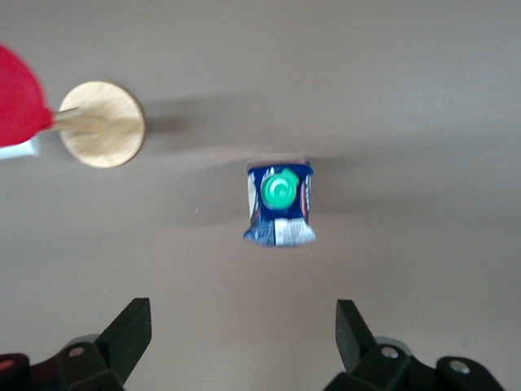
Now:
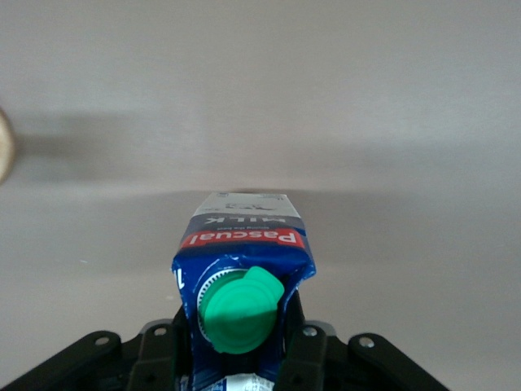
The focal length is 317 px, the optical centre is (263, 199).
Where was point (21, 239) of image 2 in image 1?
[148, 194]
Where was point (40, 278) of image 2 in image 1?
[162, 223]
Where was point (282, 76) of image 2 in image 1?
[336, 61]
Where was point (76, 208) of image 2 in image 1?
[188, 169]
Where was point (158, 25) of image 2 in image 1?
[244, 30]
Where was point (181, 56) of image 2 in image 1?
[261, 51]
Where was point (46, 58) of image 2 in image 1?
[166, 60]
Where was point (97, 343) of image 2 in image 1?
on the gripper
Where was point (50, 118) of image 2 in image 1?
[169, 104]
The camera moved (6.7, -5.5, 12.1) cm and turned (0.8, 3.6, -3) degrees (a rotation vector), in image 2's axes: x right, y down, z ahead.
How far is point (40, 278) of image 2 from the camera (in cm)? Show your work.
Match in image 1: (162, 223)
Lens distortion: small
With the camera's turn undone = (162, 223) rotated by (-0.8, -3.6, 3) degrees = (138, 222)
Parallax in x = 138 - 40 = 98 px
Pixels from centre = 138 - 263 = -125 px
Depth = (focal length * move right - pixels from centre * move ahead) / parallax = (317 * 6.7 - (-125) * 12.1) / 98 = (2123.9 - (-1512.5)) / 98 = 3636.4 / 98 = 37.1 cm
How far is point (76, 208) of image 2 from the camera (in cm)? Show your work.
Match in image 1: (188, 169)
Lens distortion: small
With the camera's turn undone = (188, 169) rotated by (-0.8, -3.6, 3) degrees = (168, 169)
Parallax in x = 168 - 76 = 92 px
Pixels from centre = 168 - 263 = -95 px
Depth = (focal length * move right - pixels from centre * move ahead) / parallax = (317 * 6.7 - (-95) * 12.1) / 92 = (2123.9 - (-1149.5)) / 92 = 3273.4 / 92 = 35.6 cm
